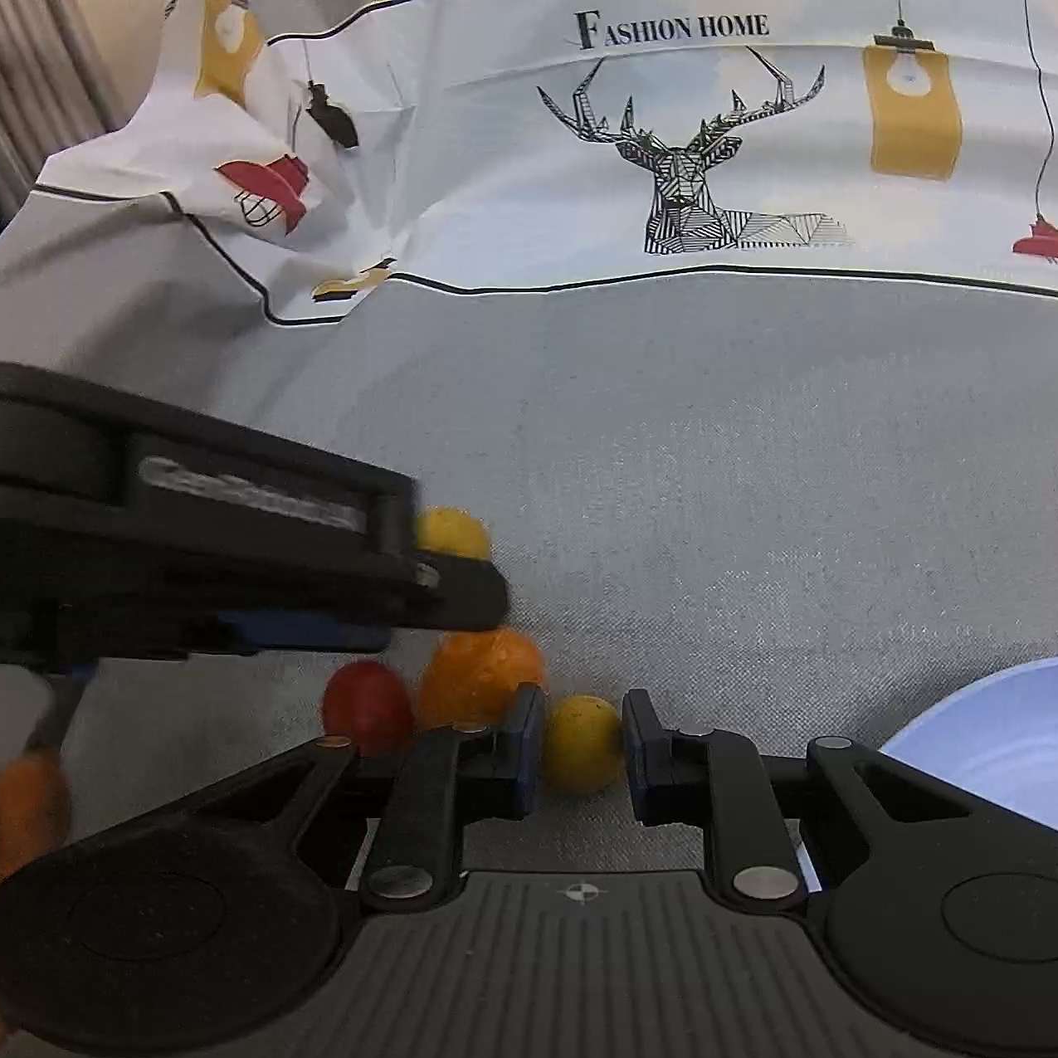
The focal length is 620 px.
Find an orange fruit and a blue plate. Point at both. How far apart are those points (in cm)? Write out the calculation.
Orange fruit: pixel (472, 675), depth ≈ 16.3 cm
Blue plate: pixel (1011, 743), depth ≈ 14.4 cm
Offset in the image plane ≈ 15.7 cm
Depth offset = 16.3 - 14.4 = 1.9 cm
Straight-line distance = sqrt(offset in the image plane^2 + depth offset^2) = sqrt(15.7^2 + 1.9^2) = 15.8 cm
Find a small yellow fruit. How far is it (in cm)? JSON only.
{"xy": [582, 735], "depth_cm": 13.7}
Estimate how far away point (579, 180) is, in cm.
36.7
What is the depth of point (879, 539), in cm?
20.4
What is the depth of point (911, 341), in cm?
25.3
